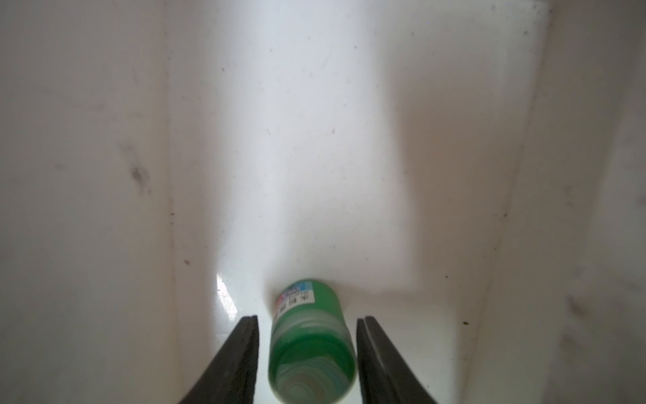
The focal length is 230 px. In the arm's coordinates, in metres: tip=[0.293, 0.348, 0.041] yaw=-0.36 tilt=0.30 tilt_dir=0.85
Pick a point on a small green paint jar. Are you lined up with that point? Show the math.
Small green paint jar: at (311, 349)
Where the gripper would land: (313, 330)
Error right in the image: about -0.002 m
Error up in the image: about 0.003 m
Image right, in the arm's axes = (cos(yaw), sin(yaw)) = (cos(-0.36), sin(-0.36)) = (0.936, -0.352)
Image up, in the arm's axes = (-sin(yaw), cos(yaw)) = (0.352, 0.936)
Move = error right * image right + error up * image up = -0.002 * (0.936, -0.352) + 0.003 * (0.352, 0.936) = (-0.001, 0.004) m
Goal = tip + move = (0.293, 0.348) + (-0.001, 0.004) = (0.292, 0.352) m
Length of the move = sqrt((-0.001)^2 + 0.004^2) = 0.004 m
Lined up (within 0.02 m)? 0.004 < 0.02, so yes
